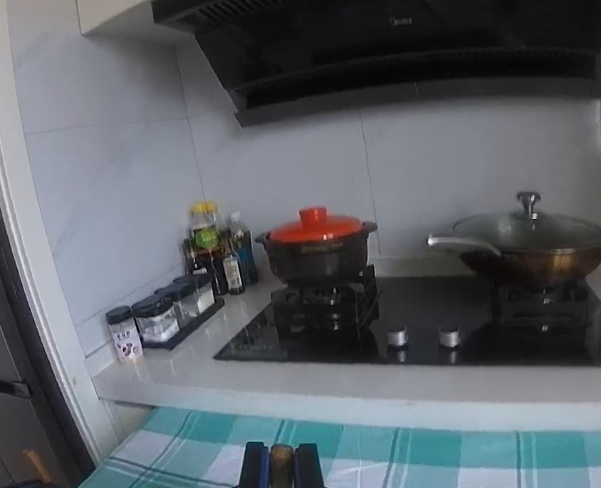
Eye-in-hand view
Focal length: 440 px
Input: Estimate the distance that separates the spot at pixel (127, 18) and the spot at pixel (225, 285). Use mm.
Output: approx. 728 mm
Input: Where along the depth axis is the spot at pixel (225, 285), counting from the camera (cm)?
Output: approx. 115.2 cm
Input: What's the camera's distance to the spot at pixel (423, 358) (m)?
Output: approx. 0.666 m
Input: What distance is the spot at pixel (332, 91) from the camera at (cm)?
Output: approx. 98.4 cm
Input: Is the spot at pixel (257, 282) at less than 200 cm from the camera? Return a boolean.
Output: true
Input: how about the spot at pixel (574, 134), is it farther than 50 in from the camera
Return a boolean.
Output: false
